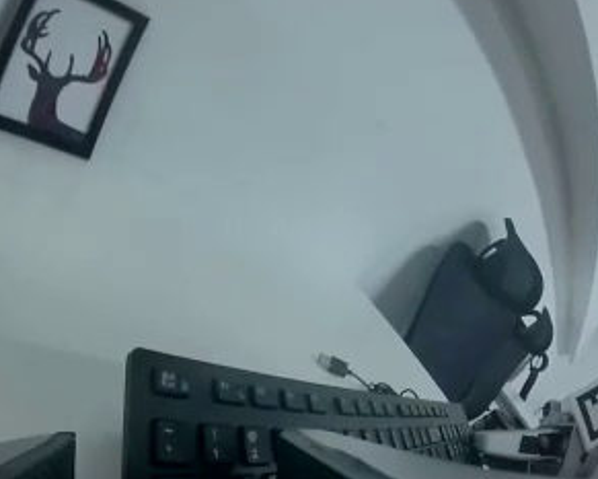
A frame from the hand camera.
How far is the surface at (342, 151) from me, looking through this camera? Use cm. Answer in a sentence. The camera's distance to the surface at (342, 151) comes out to 57.1 cm.
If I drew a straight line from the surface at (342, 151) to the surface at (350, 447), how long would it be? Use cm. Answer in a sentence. A string stretched from the surface at (342, 151) to the surface at (350, 447) would measure 53.4 cm.
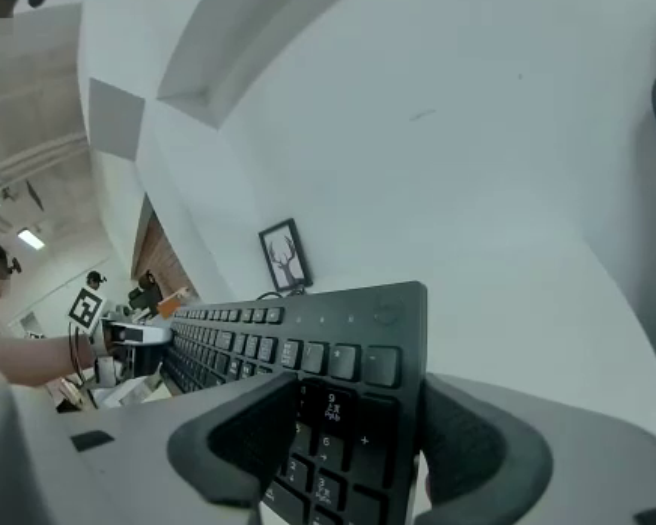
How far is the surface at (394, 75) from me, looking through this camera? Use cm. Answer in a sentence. The camera's distance to the surface at (394, 75) comes out to 32.7 cm.
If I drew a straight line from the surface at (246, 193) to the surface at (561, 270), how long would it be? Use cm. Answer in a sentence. A string stretched from the surface at (246, 193) to the surface at (561, 270) would measure 81.4 cm.
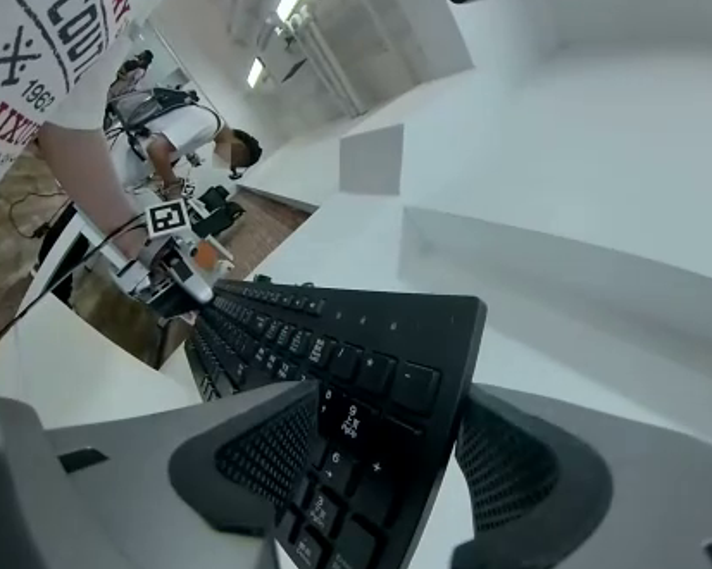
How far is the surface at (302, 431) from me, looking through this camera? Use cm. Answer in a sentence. The camera's distance to the surface at (302, 431) comes out to 11.0 cm.
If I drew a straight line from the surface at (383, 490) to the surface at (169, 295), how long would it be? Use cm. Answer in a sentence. A string stretched from the surface at (383, 490) to the surface at (169, 295) would measure 41.5 cm.
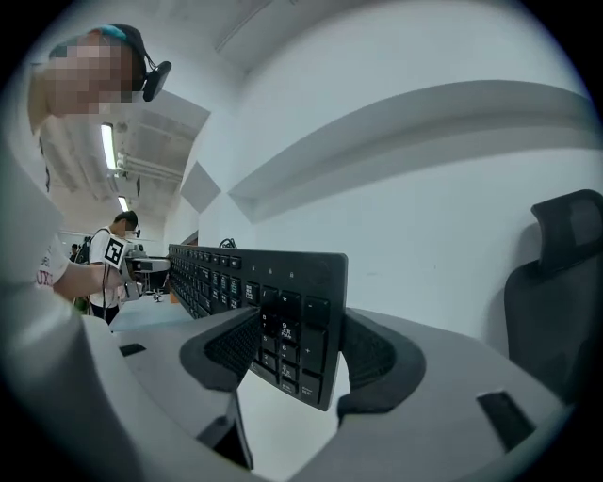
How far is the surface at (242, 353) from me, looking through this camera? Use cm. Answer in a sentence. The camera's distance to the surface at (242, 353) comes out to 8.0 cm.
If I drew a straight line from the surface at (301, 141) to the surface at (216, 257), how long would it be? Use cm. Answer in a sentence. A string stretched from the surface at (301, 141) to the surface at (216, 257) would measure 44.8 cm.
